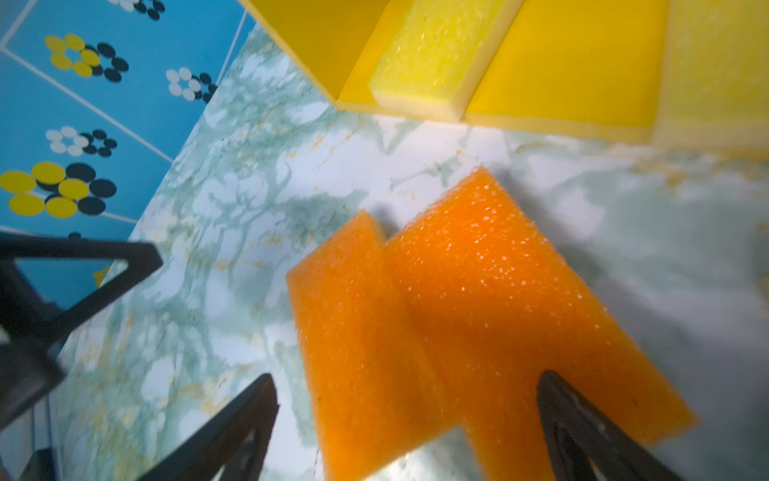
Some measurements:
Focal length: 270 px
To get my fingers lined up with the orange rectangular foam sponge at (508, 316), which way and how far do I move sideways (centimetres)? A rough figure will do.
5 centimeters right
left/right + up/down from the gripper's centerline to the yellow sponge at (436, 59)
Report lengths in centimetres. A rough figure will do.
2 centimeters right and 10 centimeters up
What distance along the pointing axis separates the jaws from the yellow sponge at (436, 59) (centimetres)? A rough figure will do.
13 centimeters
